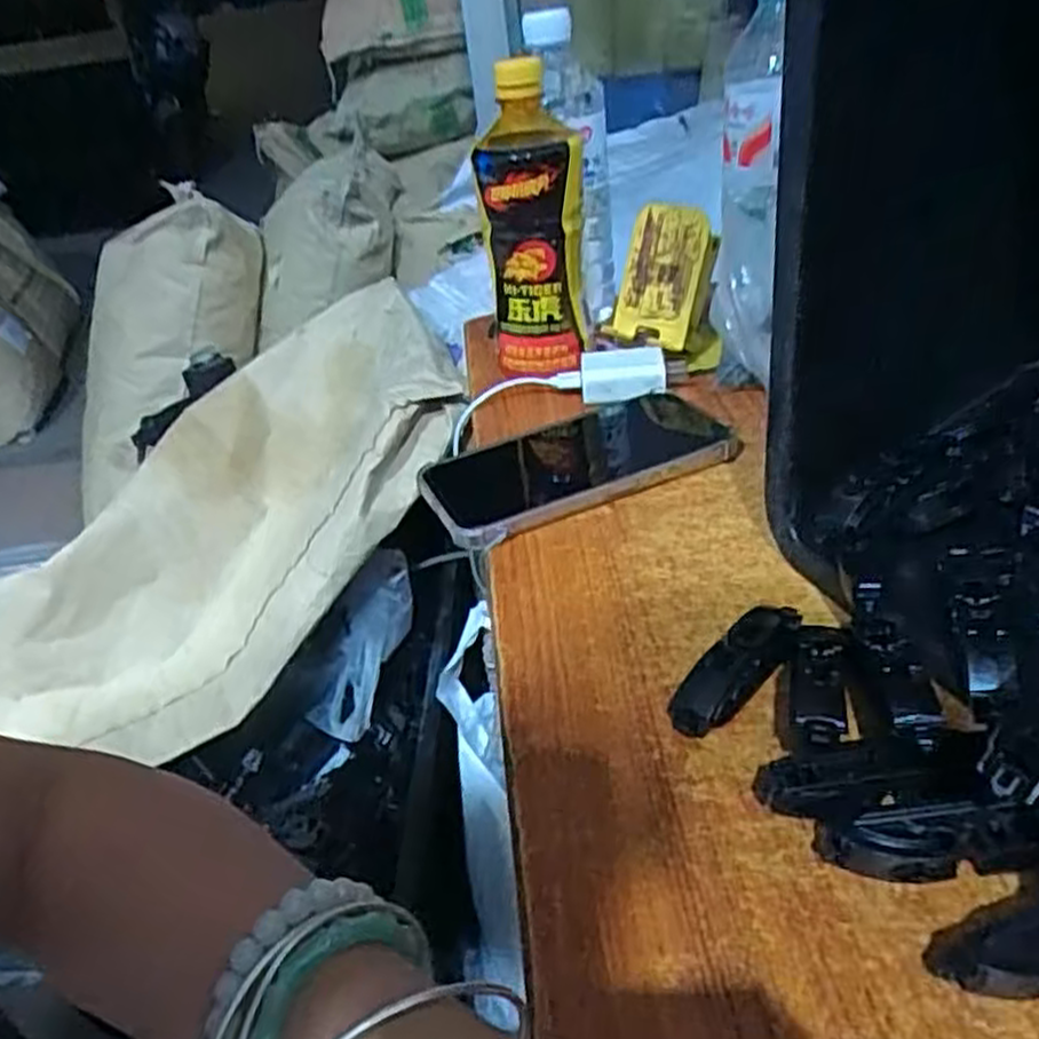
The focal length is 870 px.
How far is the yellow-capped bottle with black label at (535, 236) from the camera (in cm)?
56.5
